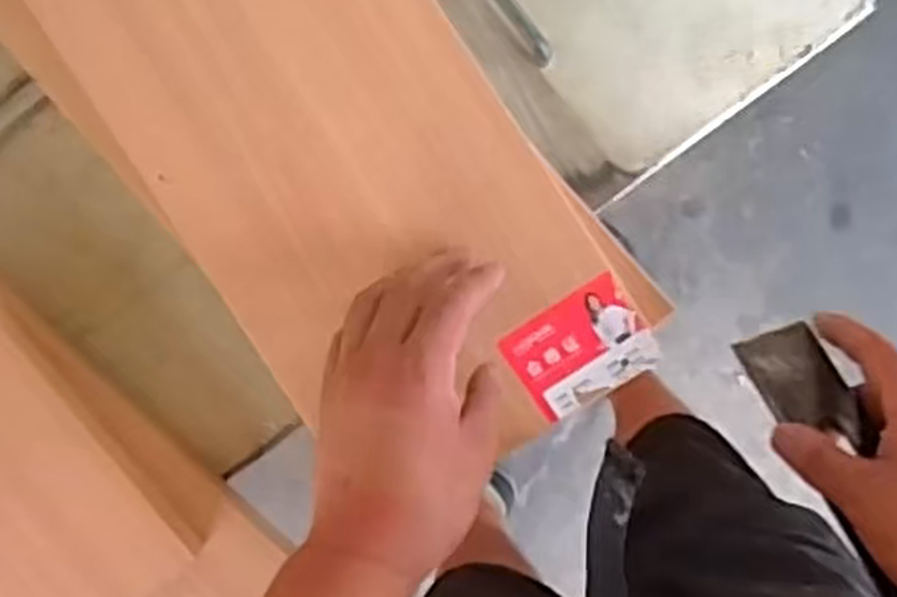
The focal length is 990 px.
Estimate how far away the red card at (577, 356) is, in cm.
53.7
